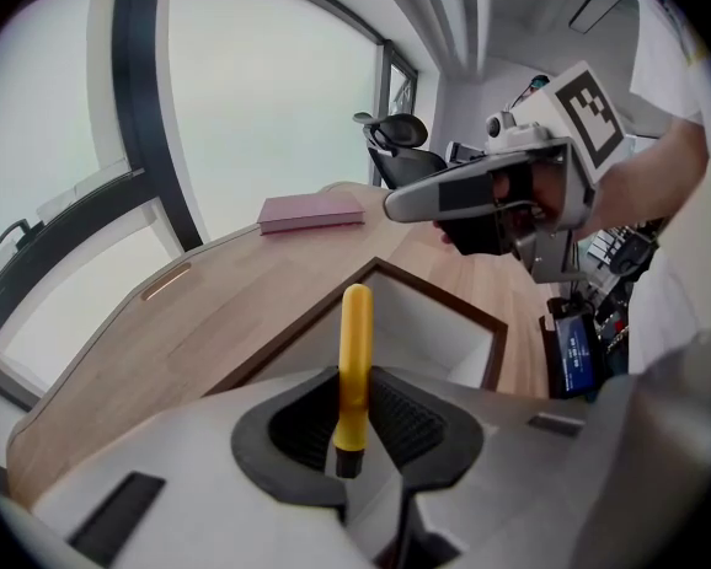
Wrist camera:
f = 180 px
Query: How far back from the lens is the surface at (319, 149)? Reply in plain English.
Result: It's 37.9 inches away.
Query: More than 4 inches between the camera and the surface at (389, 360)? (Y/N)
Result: Y.
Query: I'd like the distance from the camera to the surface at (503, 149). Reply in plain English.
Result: Approximately 4.1 inches.
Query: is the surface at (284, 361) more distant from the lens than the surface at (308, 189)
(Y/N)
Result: N.
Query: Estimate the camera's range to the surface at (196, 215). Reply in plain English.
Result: Maybe 21.2 inches.
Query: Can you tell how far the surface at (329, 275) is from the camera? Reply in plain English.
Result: About 11.4 inches from the camera.
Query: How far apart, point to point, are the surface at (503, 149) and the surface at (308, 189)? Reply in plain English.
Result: 44.9 inches or so.
